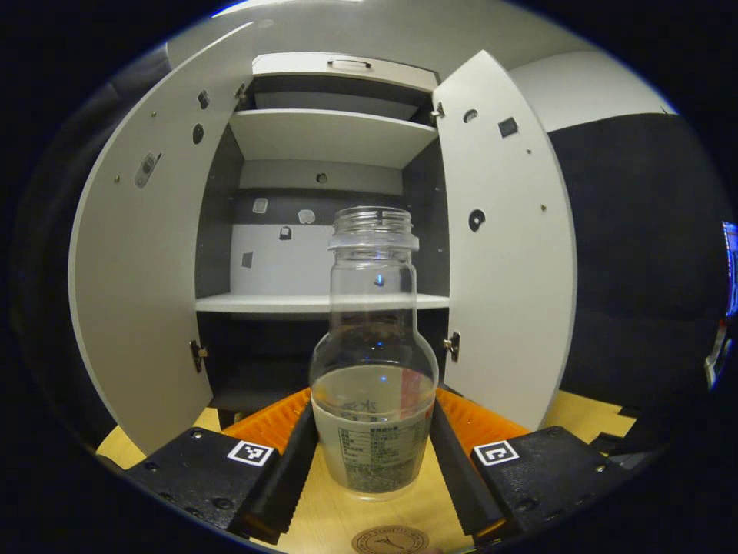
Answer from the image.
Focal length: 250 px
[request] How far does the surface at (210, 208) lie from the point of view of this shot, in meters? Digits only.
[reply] 0.386
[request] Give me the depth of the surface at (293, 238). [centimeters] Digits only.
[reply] 62.1
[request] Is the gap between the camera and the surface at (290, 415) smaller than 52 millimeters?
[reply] nope
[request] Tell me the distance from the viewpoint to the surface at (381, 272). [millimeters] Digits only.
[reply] 100
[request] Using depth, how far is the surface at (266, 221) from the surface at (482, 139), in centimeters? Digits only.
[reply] 54.9
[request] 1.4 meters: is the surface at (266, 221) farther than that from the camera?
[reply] nope
